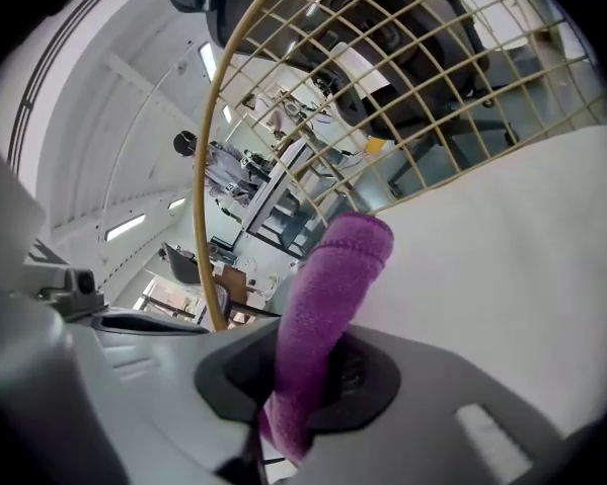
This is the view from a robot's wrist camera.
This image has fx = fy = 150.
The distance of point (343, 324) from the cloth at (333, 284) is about 2.1 cm.
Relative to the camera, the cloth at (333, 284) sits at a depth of 7.0 cm.
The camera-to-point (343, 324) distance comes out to 6.8 cm.
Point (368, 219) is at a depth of 8.3 cm.
